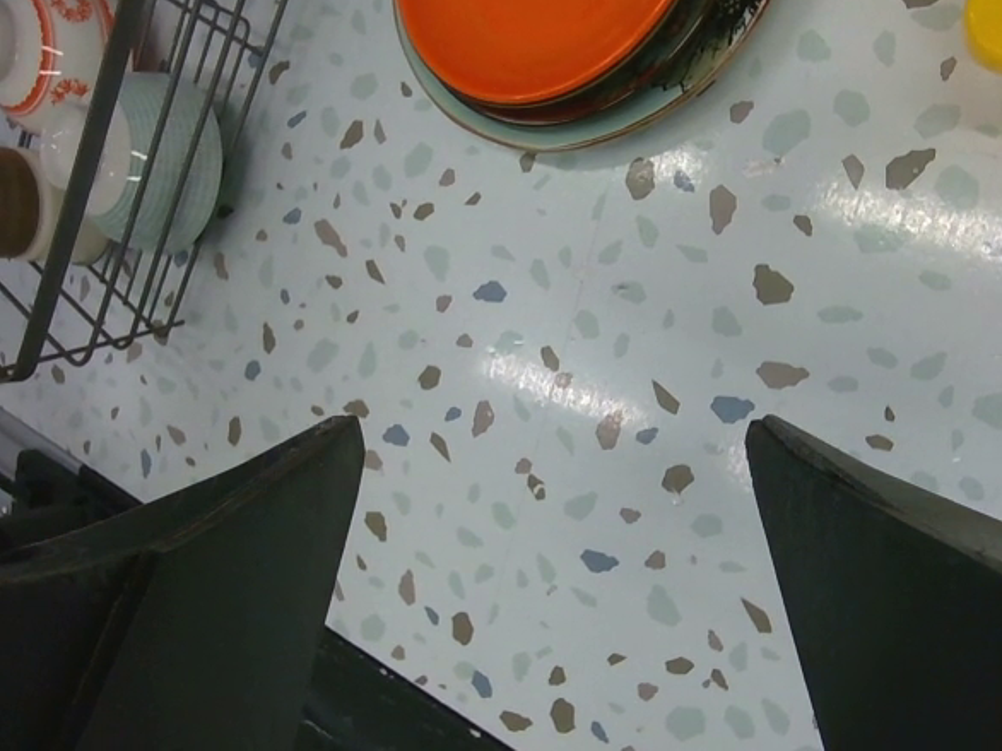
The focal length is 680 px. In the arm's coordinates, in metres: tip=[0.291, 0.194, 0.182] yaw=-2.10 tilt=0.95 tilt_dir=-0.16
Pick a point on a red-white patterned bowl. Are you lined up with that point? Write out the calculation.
Red-white patterned bowl: at (55, 16)
Where the gripper would land if lowered vertically: (724, 387)
Gap right in the picture: about -0.382 m
Gap up in the picture: about 0.214 m
Picture right, in the arm's axes = (cos(yaw), sin(yaw)) = (cos(-2.10), sin(-2.10)) = (-0.505, -0.863)
Picture up, in the arm's axes = (-sin(yaw), cos(yaw)) = (0.863, -0.505)
Move = gap right * picture right + gap up * picture up = -0.382 * (-0.505, -0.863) + 0.214 * (0.863, -0.505) = (0.378, 0.222) m
Goal = tip + move = (0.291, 0.194) + (0.378, 0.222) = (0.669, 0.416) m
Length of the move = sqrt(0.378^2 + 0.222^2) = 0.438 m
Lined up (within 0.02 m)? 0.438 >= 0.02, so no
